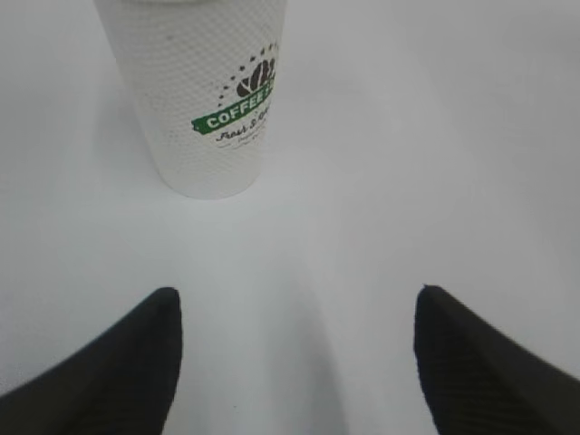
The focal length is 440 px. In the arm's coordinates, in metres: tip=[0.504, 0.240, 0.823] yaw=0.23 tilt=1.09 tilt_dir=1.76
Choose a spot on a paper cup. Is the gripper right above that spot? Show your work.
Paper cup: pixel (198, 59)
Spot straight below the gripper: (279, 403)
Error right in the picture ≈ -0.038 m
Error up in the picture ≈ 0.087 m
Picture right, in the arm's axes = (cos(yaw), sin(yaw)) = (cos(0.23), sin(0.23)) = (0.974, 0.228)
Picture up, in the arm's axes = (-sin(yaw), cos(yaw)) = (-0.228, 0.974)
Move = error right * picture right + error up * picture up = -0.038 * (0.974, 0.228) + 0.087 * (-0.228, 0.974) = (-0.057, 0.076) m
New position = tip + move = (0.504, 0.240) + (-0.057, 0.076) = (0.447, 0.316) m
Distance to move = sqrt((-0.057)^2 + 0.076^2) = 0.095 m
Lined up (within 0.02 m)? 0.095 >= 0.02, so no
